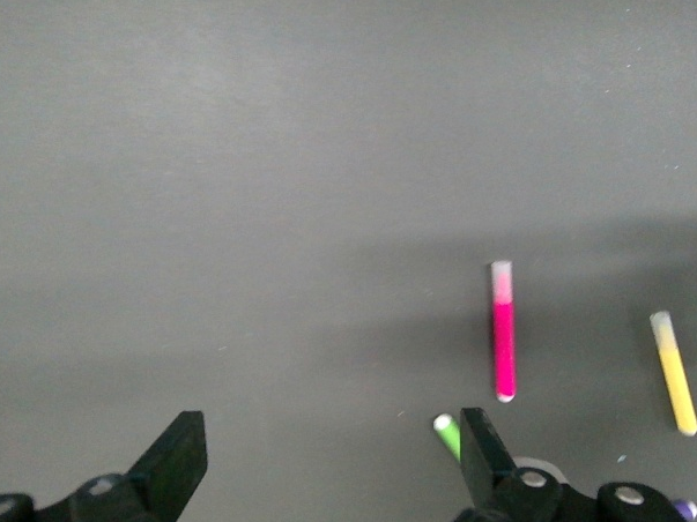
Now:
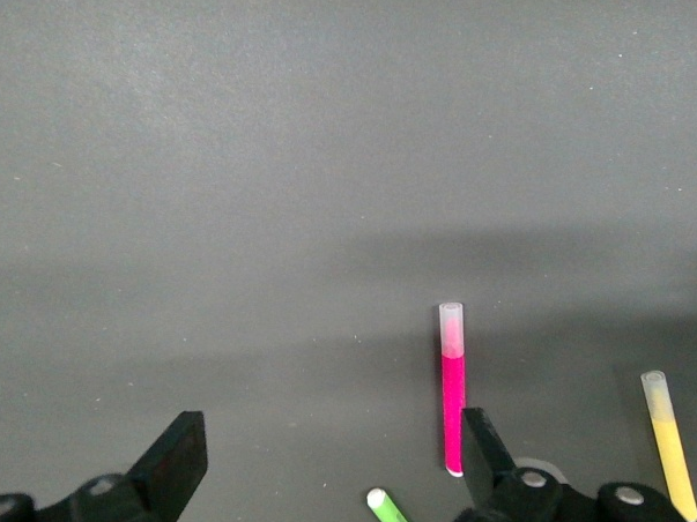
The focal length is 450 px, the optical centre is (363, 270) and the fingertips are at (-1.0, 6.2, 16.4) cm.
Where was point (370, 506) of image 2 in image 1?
[436, 431]
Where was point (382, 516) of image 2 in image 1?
[446, 439]
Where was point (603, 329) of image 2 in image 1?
[621, 278]
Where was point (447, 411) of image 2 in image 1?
[499, 348]
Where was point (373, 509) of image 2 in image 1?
[439, 434]
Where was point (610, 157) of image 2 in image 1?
[622, 144]
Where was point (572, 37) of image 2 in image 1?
[591, 54]
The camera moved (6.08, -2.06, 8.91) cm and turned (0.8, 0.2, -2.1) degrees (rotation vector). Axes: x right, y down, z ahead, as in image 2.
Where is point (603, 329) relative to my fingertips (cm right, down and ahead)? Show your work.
Same point in image 1: (621, 278)
Lens distortion: small
Corrected for the turn = (621, 278) rotated by (-0.8, -0.2, 2.1) degrees = (618, 294)
Shift in y = 294 - 329 = -35 px
Pixels from centre = 294 - 270 = 24 px
Depth = (focal length · move down - pixels from centre · move ahead) / shift = (450 · (-2.06) - 24 · 8.91) / (-35) = (-927 - 213.84) / (-35) = -1140.84 / (-35) = 32.6 cm
Right of the camera ≈ 17.6 cm
Down from the camera ≈ 4.3 cm
From the fingertips = (right, down, depth) - fingertips = (17.6, 4.3, 32.6) - (-1.0, 6.2, 16.4) = (18.6, -1.9, 16.2) cm
Between the fingers? no
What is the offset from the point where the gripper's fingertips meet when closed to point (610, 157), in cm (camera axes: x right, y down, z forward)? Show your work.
Same point in image 1: (622, 144)
Lens distortion: small, but the shift is too small to rely on once the turn is undone
Depth by eye ≈ 28.7 cm
Right of the camera ≈ 16.0 cm
Down from the camera ≈ -7.3 cm
From the fingertips = (right, down, depth) - fingertips = (16.0, -7.3, 28.7) - (-1.0, 6.2, 16.4) = (17.0, -13.5, 12.3) cm
Between the fingers? no
